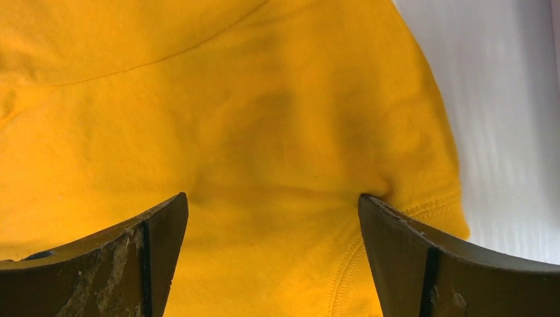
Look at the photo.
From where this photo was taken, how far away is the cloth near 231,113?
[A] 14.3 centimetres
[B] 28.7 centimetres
A
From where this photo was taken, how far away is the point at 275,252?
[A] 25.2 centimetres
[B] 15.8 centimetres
B
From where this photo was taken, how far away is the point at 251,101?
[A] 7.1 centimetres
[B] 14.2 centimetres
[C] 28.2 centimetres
B
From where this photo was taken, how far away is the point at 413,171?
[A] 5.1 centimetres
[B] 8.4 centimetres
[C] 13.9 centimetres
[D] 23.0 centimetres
C
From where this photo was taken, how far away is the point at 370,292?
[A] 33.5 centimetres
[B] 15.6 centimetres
B
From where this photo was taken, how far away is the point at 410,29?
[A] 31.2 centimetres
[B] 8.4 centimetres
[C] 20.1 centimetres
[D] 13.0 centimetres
D
